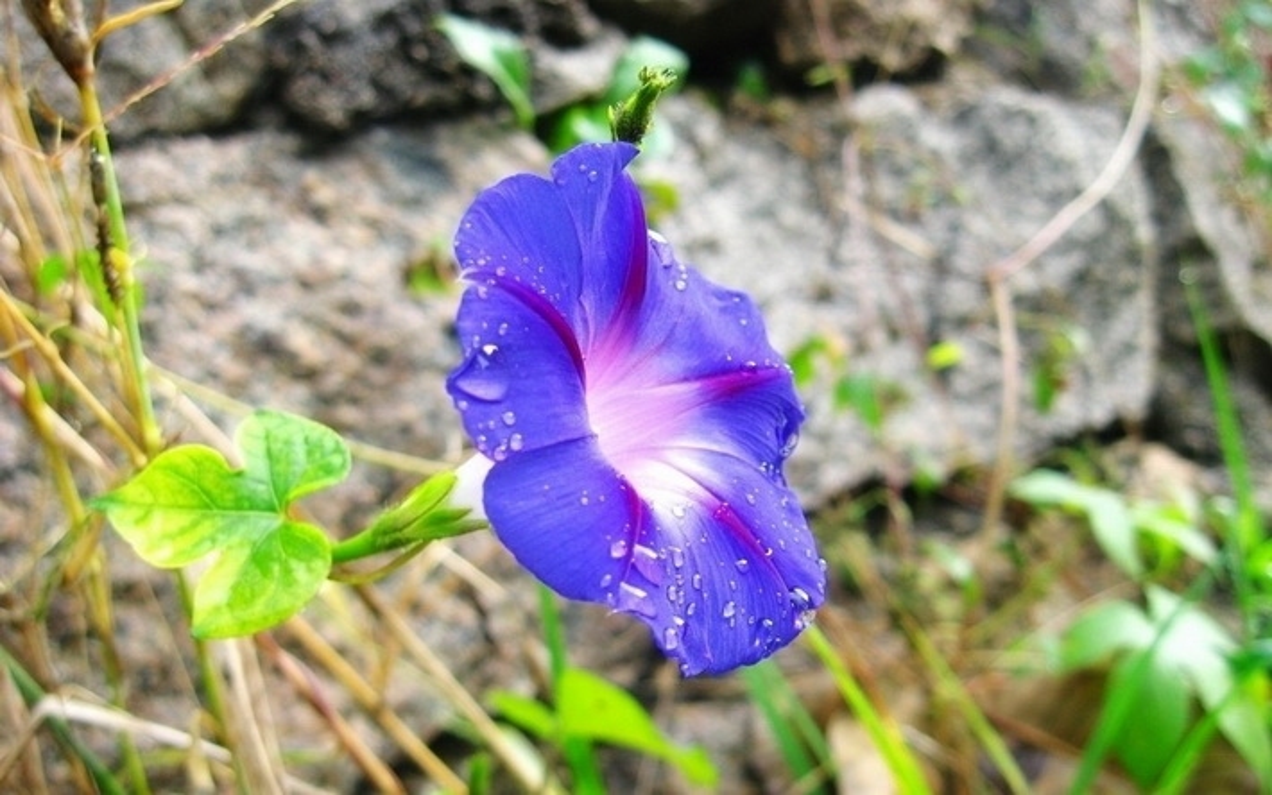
What is the distance between the camera and the gray rock located at (928,265)? -> 481 millimeters.
In terms of distance to the camera, which is greater: the spot at pixel (794,179) or the green leaf located at (237,520)? -> The spot at pixel (794,179).
What's the depth of the flower stem located at (119,264) in this frame? -> 213 millimeters.
In this picture, how far from the camera is the spot at pixel (796,570)? -> 217 millimeters.
I'd like the distance from the camera to the spot at pixel (1263,278). -> 544 millimeters.
From this vantage point, how far off is the spot at pixel (1029,174)? -> 502 millimeters.
How far is the flower stem located at (119,264) away from the green leaf located at (237,520)? -> 38 millimeters.
